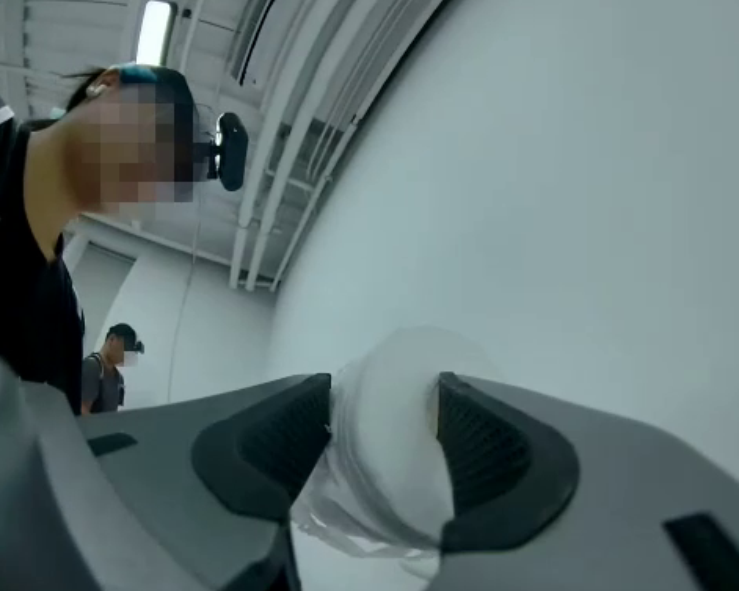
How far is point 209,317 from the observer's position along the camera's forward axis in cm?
200.9

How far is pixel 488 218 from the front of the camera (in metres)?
0.32

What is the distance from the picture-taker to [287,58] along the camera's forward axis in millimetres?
775

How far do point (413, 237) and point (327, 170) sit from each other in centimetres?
108.2

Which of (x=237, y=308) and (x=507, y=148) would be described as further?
(x=237, y=308)

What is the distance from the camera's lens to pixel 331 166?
1281 mm

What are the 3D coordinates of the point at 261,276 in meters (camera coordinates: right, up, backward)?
(-1.170, 0.180, -2.456)

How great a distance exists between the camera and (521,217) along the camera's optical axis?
268mm

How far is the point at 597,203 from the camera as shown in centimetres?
17.9

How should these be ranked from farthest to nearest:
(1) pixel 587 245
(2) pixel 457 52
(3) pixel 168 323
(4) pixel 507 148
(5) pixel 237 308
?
(5) pixel 237 308 → (3) pixel 168 323 → (2) pixel 457 52 → (4) pixel 507 148 → (1) pixel 587 245

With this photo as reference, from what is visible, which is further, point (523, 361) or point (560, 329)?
point (523, 361)

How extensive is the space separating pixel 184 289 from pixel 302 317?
5.184 feet

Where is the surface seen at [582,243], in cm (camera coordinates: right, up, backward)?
(22.8, 4.7, -19.4)

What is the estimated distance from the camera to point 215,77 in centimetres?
96.5

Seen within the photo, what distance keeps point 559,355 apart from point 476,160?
0.35 m

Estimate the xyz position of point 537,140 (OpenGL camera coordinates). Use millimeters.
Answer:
(244, 217, -248)

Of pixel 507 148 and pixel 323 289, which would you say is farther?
pixel 323 289

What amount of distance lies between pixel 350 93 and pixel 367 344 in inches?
50.59

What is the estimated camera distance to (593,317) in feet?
0.58

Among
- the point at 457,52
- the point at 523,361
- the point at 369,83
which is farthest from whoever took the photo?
the point at 369,83

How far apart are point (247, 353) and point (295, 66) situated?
2.19 m

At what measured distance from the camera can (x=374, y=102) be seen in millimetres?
1154

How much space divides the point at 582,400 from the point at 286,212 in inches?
79.82
